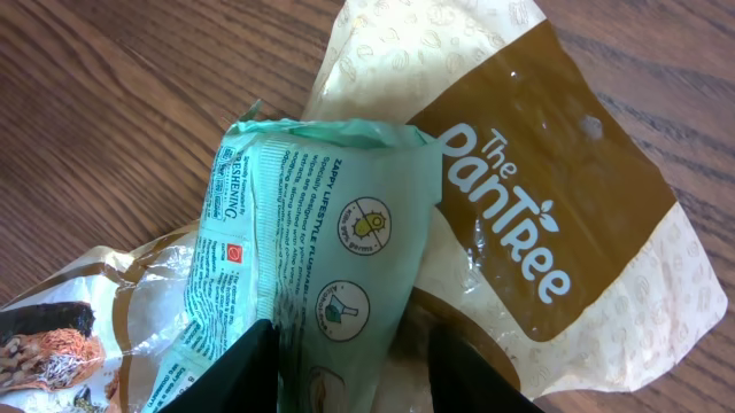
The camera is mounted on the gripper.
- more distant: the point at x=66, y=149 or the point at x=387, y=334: the point at x=66, y=149
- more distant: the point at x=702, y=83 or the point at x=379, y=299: the point at x=702, y=83
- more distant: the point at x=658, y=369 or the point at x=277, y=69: the point at x=277, y=69
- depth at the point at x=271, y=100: 14.5 cm
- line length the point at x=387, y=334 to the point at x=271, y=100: 10.0 cm
